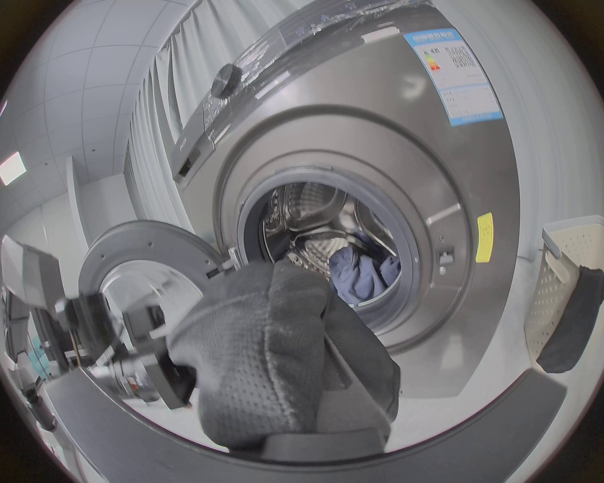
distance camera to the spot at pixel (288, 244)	61.5 centimeters
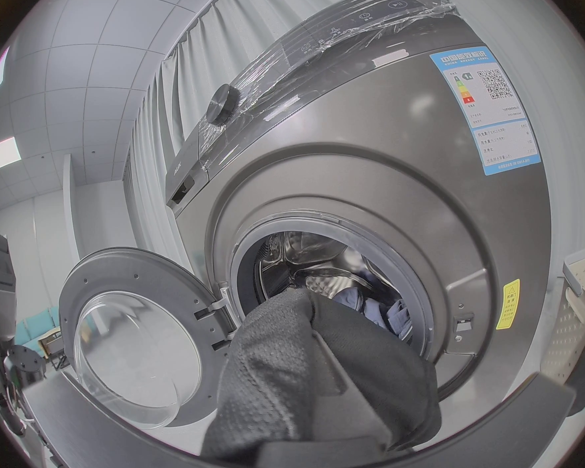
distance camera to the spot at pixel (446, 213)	11.0 centimeters
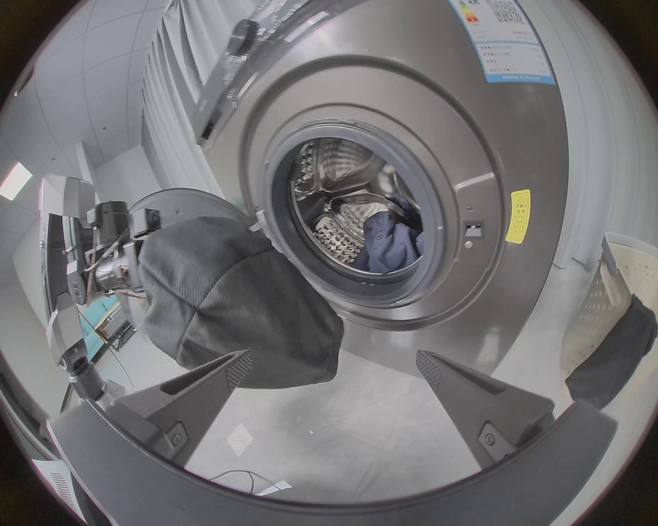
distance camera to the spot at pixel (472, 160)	12.1 centimeters
